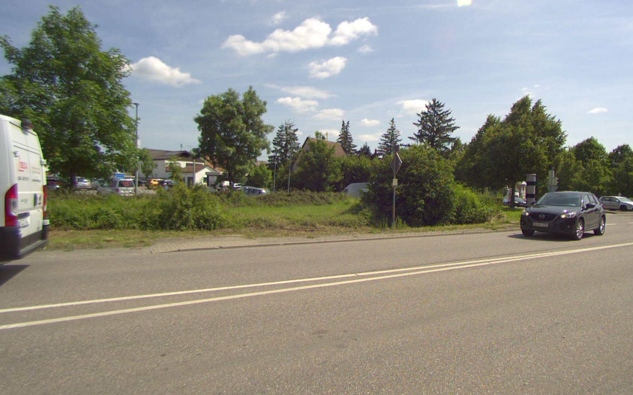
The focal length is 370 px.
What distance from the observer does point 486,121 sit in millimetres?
37872

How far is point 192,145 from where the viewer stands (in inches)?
1030

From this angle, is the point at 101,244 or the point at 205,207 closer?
the point at 101,244

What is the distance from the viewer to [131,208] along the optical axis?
46.3ft

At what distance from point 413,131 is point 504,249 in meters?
62.7

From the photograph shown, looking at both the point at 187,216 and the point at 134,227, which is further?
the point at 187,216

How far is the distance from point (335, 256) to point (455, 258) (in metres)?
2.71

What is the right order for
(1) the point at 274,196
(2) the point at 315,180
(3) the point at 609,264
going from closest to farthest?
(3) the point at 609,264
(1) the point at 274,196
(2) the point at 315,180

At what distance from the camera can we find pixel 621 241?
11127 mm

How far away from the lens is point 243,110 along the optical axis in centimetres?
2587

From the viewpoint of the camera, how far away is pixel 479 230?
46.2 ft

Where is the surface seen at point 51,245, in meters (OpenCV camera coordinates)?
(-3.99, 0.70, 5.78)

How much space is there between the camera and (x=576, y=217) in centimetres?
1242

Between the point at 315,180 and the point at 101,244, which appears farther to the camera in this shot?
the point at 315,180

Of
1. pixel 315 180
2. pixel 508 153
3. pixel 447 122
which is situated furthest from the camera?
pixel 447 122

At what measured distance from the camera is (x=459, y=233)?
13.1 m

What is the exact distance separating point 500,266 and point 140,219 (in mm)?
12256

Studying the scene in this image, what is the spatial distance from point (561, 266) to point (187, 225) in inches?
484

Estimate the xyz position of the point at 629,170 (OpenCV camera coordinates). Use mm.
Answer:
(51954, -4308, 58833)

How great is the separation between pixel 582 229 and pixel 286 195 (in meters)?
19.2

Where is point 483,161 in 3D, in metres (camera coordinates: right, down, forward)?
(15.05, -3.09, 32.52)

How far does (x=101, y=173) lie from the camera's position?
19.8 m

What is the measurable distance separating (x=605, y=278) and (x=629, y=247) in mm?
5223
